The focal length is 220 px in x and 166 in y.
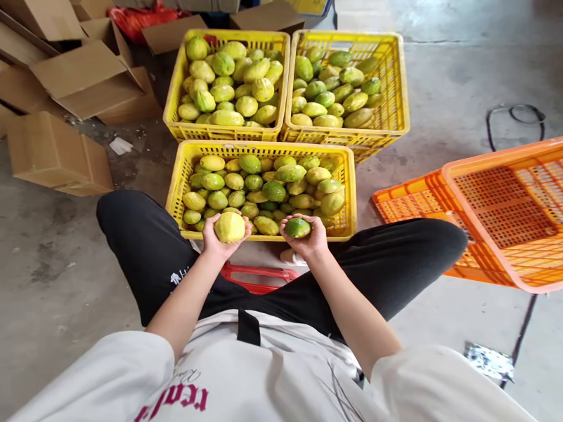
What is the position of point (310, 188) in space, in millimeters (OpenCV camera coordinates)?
(77, -88, 683)

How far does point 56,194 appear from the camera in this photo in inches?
28.77

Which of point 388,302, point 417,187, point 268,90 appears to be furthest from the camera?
point 417,187

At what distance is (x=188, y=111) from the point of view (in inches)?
24.64

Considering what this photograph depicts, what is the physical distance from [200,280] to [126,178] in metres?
0.724

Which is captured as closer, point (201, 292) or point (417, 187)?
point (201, 292)

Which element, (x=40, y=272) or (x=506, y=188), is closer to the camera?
(x=40, y=272)

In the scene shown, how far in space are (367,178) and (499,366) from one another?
903 millimetres

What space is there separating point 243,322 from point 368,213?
0.715m

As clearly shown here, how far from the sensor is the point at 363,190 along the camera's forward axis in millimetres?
910

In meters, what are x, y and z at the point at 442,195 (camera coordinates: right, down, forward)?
(0.394, -0.053, 0.647)

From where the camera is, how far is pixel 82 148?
642 millimetres

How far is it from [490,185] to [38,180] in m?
1.577

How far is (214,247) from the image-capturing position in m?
0.399

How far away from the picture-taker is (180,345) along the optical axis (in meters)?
0.292

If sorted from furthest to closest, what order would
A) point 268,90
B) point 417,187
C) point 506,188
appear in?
point 506,188
point 417,187
point 268,90

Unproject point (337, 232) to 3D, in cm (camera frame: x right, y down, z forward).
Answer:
(14.9, 8.3, 66.5)

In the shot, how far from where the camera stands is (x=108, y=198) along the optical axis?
1.133 ft

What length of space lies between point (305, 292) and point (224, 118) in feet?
1.999

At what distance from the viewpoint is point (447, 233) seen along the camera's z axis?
425 mm

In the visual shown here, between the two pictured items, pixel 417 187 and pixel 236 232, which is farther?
pixel 417 187

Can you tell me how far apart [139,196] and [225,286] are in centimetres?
28.8

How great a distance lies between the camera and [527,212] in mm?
1046
